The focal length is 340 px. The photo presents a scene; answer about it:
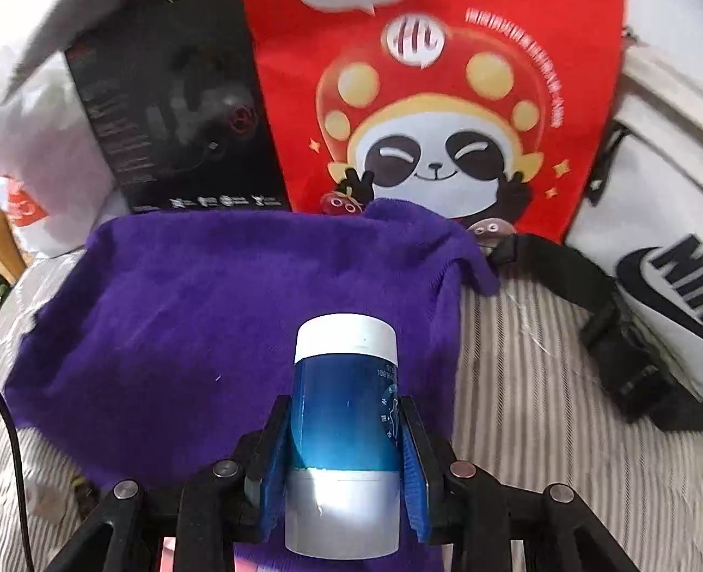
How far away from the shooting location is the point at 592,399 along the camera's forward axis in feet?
0.539

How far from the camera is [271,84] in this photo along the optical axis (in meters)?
0.192

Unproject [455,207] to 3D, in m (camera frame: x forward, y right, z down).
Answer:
(0.228, 0.074, -0.057)

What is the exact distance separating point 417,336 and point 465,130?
0.133 metres

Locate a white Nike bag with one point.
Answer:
[686,255]

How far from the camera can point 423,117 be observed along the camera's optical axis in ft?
0.611

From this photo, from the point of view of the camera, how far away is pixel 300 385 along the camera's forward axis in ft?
0.336

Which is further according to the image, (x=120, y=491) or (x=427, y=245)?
(x=427, y=245)

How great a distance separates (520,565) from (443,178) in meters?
0.238

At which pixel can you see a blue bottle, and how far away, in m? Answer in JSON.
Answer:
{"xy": [343, 417], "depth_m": 0.091}

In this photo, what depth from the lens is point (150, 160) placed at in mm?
268

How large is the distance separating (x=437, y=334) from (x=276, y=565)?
0.474ft

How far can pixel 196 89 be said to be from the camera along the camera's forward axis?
21.0cm

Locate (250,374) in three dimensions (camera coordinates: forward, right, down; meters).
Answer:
(0.192, -0.062, 0.053)

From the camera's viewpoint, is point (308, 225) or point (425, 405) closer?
point (425, 405)

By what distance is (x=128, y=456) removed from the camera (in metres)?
0.157

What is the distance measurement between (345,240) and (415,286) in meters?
0.056

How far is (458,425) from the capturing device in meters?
0.167

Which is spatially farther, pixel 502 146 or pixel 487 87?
pixel 502 146
